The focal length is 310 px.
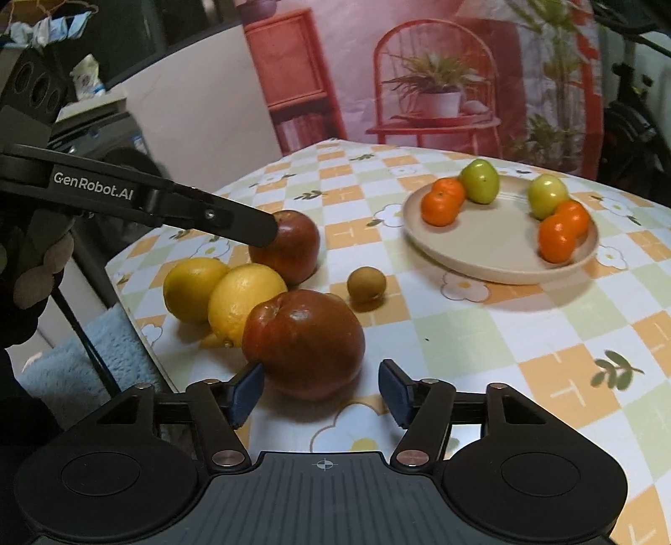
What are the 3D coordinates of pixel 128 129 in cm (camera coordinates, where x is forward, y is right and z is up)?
(101.9, -82.5, 70.0)

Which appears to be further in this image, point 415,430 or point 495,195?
point 495,195

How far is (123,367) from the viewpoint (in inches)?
10.14

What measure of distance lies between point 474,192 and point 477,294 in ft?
0.46

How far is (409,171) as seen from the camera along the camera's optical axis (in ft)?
1.42

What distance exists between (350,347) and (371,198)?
28.6cm

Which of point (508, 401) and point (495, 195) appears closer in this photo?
point (508, 401)

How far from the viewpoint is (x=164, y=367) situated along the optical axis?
23.1 cm

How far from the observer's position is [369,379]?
18.4 centimetres

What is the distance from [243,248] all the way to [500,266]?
271 mm

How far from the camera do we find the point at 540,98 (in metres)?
0.71

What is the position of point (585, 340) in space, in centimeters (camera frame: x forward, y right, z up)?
(15.2, 17.6, -3.2)

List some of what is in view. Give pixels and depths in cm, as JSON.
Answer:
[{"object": "beige plate", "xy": [482, 268], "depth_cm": 19.7}, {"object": "blue cloth", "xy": [84, 356], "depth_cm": 23.2}]

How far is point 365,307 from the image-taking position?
23.2 cm

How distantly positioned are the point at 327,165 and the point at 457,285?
1.282ft

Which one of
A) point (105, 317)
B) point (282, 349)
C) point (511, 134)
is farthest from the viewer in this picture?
point (511, 134)

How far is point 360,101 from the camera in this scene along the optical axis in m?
0.81

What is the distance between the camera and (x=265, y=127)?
111.9cm
